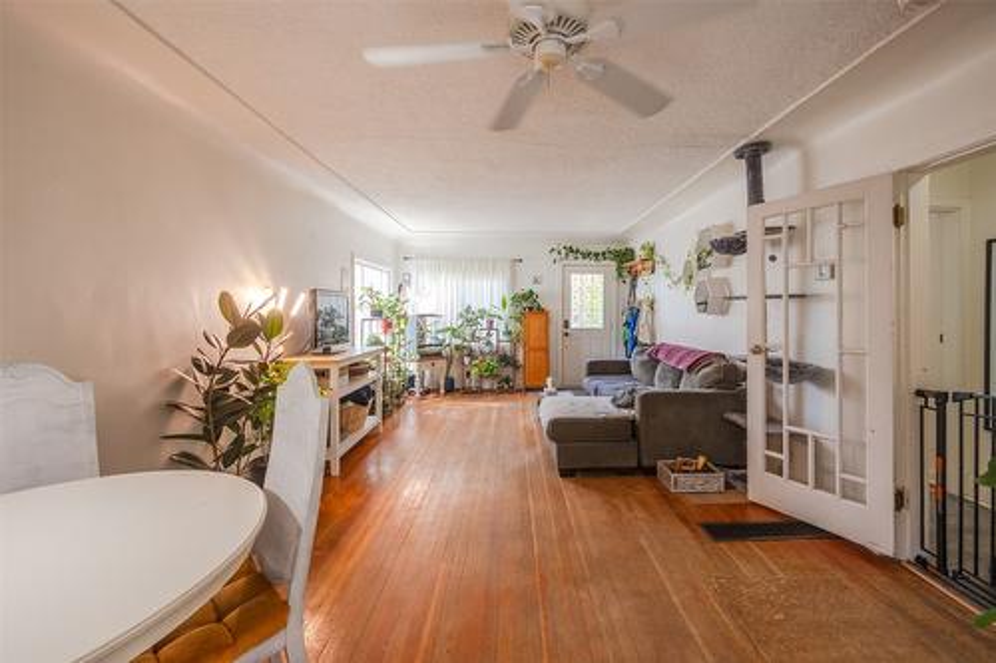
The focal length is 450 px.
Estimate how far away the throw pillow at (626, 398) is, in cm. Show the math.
Edge pixels: (611, 402), (646, 387)
True size ≈ 32.5 cm
Size in pixels = √((646 - 611)² + (402 - 387)²) = 38 px
Distance = focal length · true size / size in pixels = 450 · 32.5 / 38 = 384.9 cm
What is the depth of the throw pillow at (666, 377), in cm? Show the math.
Edge pixels: (654, 376), (682, 376)
True size ≈ 27.6 cm
Size in pixels = 682 - 654 = 28 px
Distance = focal length · true size / size in pixels = 450 · 27.6 / 28 = 443.6 cm
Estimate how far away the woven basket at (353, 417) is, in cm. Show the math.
Edge pixels: (348, 402), (348, 435)
True size ≈ 27.8 cm
Size in pixels = 435 - 402 = 33 px
Distance = focal length · true size / size in pixels = 450 · 27.8 / 33 = 379.1 cm
